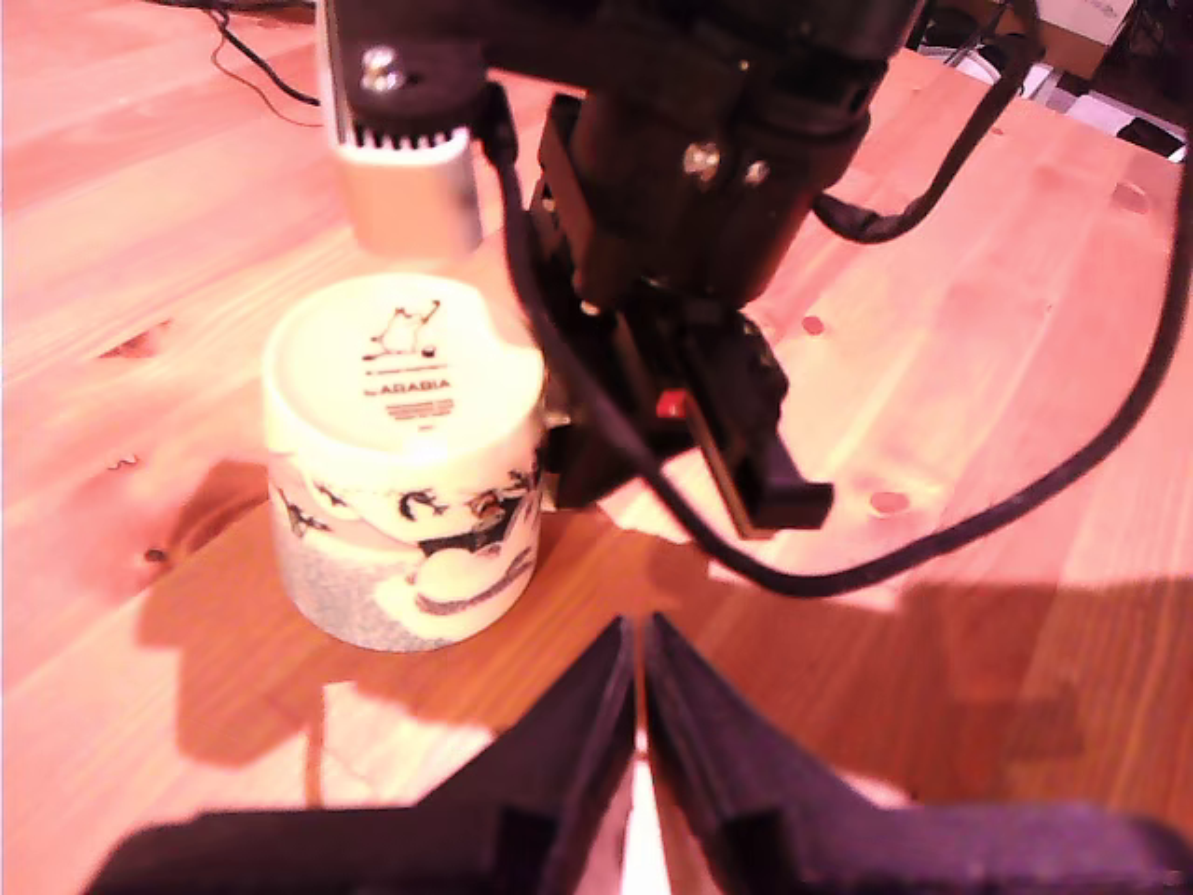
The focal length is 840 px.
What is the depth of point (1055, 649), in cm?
29.2
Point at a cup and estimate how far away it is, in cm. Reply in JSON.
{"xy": [403, 383], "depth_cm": 21.5}
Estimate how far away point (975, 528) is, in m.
0.315
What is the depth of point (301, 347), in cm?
21.4
